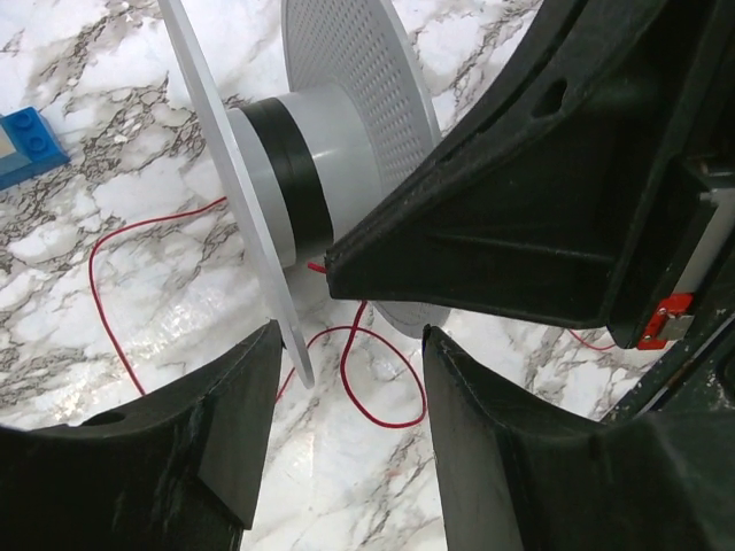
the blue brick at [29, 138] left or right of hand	left
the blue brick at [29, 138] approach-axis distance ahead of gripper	0.159 m
